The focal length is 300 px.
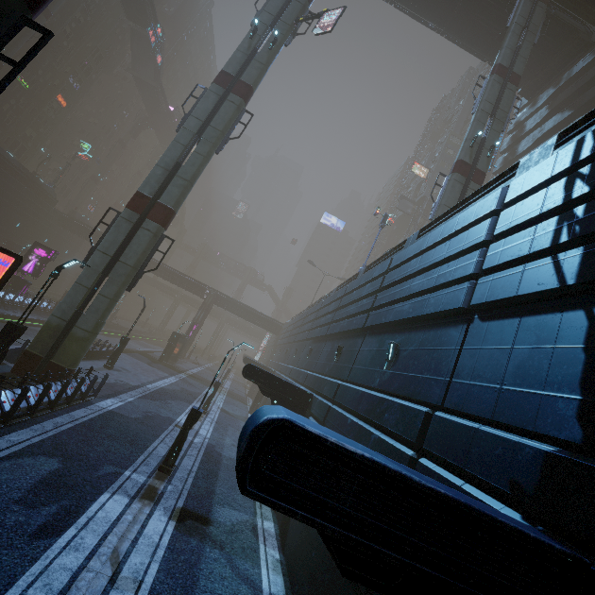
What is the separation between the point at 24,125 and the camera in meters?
45.8

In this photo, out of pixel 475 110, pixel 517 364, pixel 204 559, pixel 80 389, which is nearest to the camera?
pixel 517 364

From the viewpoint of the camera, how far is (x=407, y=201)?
54063 millimetres

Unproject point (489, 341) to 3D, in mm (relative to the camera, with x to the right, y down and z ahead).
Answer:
(3784, 863, 5963)

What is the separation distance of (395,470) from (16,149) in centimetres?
6667

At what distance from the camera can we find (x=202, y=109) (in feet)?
55.9

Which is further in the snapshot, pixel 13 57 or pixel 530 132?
pixel 13 57

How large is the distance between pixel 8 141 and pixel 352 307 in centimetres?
5958

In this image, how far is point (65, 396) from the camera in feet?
42.7

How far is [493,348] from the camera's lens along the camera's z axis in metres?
5.78

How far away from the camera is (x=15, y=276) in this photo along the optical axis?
29.4 m

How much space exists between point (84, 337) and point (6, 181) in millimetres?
38078

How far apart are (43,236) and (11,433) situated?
49897 mm

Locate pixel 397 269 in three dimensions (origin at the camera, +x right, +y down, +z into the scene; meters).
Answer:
(4.02, -1.13, 12.20)

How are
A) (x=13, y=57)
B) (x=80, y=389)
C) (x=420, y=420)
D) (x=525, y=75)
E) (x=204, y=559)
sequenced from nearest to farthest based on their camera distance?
1. (x=420, y=420)
2. (x=204, y=559)
3. (x=80, y=389)
4. (x=525, y=75)
5. (x=13, y=57)

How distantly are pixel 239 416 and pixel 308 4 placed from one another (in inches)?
1249

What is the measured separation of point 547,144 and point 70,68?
68.1 metres

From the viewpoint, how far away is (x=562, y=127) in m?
27.2

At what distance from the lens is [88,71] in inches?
2021

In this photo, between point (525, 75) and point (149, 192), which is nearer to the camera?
point (149, 192)

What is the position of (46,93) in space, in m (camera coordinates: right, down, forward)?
(-39.35, -31.96, 47.21)

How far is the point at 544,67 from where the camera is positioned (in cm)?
2832

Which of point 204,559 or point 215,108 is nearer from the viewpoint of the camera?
point 204,559
